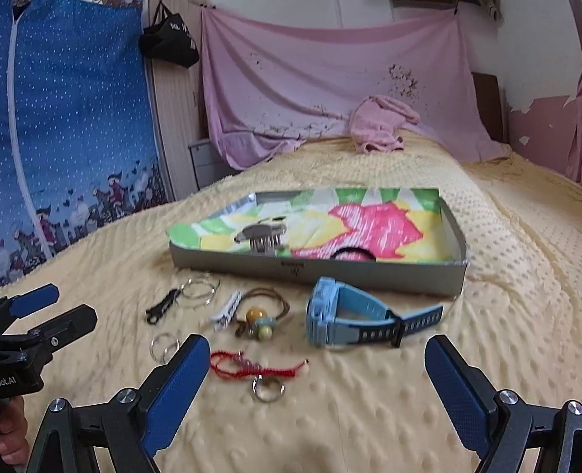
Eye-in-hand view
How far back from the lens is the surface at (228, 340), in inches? ~8.4 in
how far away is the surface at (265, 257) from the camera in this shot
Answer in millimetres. ~274 mm
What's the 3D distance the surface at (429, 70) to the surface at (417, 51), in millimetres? ~152 mm
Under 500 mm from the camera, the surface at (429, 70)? no
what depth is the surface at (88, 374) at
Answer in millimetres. ~186 mm
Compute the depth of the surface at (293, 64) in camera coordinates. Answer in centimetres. ~150.4 cm
